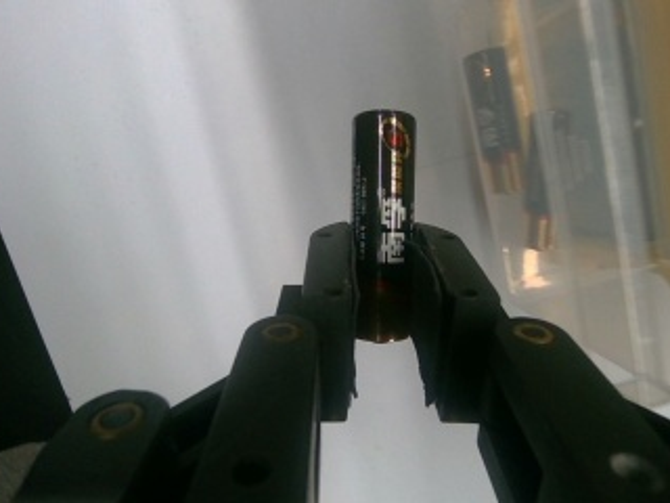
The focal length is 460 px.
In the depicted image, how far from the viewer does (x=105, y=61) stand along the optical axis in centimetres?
25.5

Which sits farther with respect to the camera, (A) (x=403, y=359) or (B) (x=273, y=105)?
(A) (x=403, y=359)

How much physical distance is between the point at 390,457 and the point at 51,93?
30.8 centimetres

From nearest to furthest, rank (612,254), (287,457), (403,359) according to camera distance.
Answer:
(287,457) < (612,254) < (403,359)

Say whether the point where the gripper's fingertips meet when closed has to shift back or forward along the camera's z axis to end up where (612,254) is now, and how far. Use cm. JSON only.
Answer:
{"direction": "forward", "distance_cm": 12.2}

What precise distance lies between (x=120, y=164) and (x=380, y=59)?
165 millimetres

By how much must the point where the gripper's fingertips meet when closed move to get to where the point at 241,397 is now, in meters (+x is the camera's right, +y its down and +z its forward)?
(-0.023, 0.012, -0.054)

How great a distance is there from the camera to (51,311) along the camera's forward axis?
270mm

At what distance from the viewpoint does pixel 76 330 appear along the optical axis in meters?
0.27

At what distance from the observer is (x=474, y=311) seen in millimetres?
74

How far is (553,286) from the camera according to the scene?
30.9 centimetres

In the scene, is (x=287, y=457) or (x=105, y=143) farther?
(x=105, y=143)

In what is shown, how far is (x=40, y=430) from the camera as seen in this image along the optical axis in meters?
0.35

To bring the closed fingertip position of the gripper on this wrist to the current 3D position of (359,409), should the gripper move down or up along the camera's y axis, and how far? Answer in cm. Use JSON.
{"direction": "down", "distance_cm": 10.0}

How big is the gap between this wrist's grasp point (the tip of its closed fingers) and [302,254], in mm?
176

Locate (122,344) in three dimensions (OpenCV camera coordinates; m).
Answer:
(-0.129, 0.057, 0.279)

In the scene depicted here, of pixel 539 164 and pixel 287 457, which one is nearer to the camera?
pixel 287 457

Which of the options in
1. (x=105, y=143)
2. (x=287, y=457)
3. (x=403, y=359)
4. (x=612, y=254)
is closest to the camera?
(x=287, y=457)

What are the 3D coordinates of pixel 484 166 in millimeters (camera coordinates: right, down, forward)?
(97, -55, 292)

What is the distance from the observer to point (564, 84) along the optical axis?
0.788 feet

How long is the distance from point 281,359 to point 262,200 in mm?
220

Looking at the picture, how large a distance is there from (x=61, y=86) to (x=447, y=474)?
0.35m

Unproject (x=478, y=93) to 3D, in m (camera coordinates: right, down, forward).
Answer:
(0.091, -0.100, 0.285)

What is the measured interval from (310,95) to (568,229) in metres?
0.17

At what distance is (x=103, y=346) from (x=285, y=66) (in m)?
0.20

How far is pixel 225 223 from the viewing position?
0.907 ft

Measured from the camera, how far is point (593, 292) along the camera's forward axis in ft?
1.02
